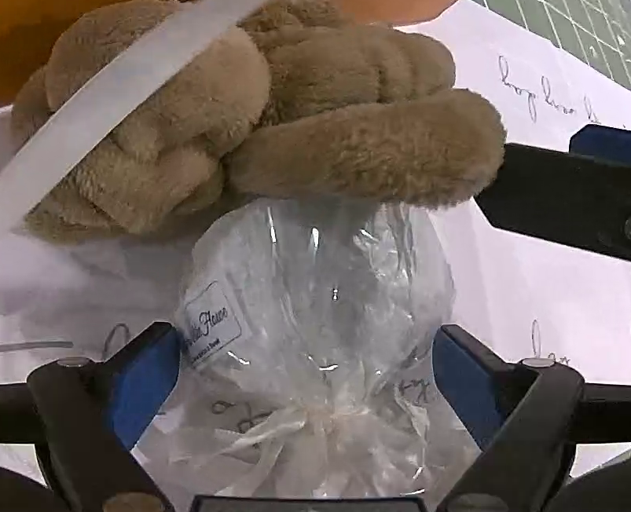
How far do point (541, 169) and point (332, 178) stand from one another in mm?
41

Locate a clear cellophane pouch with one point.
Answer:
(317, 294)

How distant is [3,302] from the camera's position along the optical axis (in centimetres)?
13.8

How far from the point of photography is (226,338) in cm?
13.0

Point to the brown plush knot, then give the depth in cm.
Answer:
(252, 110), 11.4 cm

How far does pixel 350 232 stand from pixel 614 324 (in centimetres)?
25.5

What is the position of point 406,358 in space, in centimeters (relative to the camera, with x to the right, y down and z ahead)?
(2.1, 2.4, 13.6)

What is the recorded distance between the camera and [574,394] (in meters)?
0.090

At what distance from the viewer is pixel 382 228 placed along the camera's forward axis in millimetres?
142

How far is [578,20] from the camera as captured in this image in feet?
1.507

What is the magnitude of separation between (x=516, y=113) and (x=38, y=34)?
277 millimetres

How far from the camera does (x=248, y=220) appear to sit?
13.4 centimetres

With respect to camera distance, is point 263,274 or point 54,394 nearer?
point 54,394

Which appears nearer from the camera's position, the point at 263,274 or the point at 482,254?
the point at 263,274

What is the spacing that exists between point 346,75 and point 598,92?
38.1 centimetres

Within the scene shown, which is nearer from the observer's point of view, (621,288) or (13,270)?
(13,270)

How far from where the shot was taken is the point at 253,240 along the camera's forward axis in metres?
0.133

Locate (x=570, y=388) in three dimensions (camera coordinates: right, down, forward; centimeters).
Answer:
(4.3, 2.3, 9.2)

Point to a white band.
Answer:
(117, 98)

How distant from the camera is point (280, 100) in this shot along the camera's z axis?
0.124 meters
